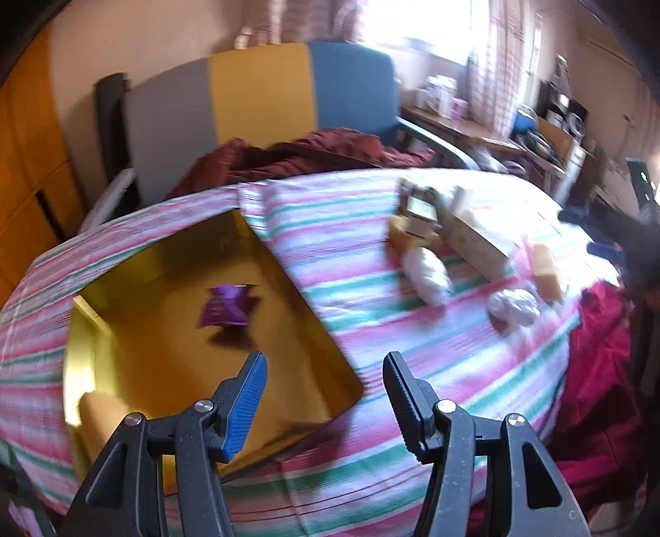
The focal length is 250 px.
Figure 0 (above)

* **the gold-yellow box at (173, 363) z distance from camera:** 227 mm
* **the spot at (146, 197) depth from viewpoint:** 807 mm
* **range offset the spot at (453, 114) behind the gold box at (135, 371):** 813 mm
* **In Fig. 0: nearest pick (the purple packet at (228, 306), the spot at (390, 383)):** The spot at (390, 383)
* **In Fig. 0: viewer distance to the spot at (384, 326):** 255 mm
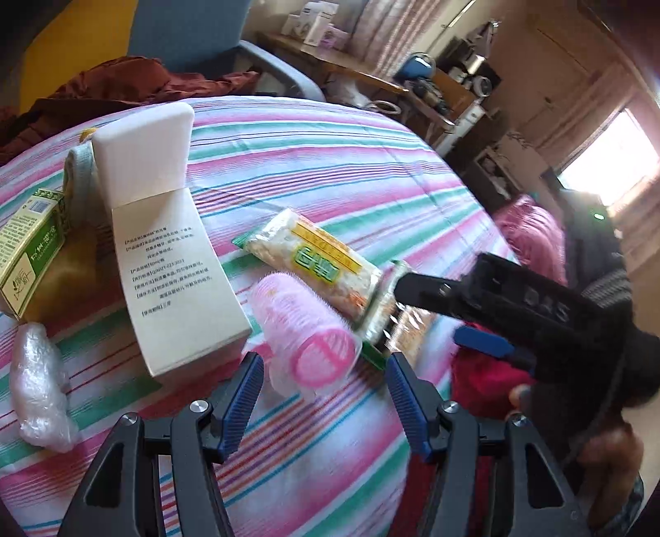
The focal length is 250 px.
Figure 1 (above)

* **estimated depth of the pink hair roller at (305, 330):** 108 mm
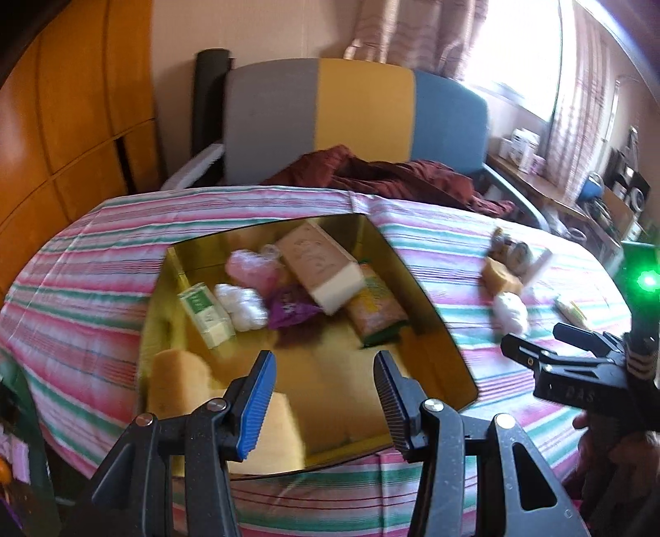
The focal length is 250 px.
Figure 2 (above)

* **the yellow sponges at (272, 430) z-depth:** 155 mm
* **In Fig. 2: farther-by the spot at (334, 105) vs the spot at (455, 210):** 282 mm
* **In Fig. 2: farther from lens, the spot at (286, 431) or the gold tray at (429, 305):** The gold tray at (429, 305)
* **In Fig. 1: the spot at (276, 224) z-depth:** 185 mm
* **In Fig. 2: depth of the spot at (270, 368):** 109 mm
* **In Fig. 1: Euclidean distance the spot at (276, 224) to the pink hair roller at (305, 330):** 105 mm
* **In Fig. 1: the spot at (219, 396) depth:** 82 mm
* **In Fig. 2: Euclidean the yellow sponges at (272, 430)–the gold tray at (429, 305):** 179 mm
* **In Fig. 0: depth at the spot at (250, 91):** 692 mm
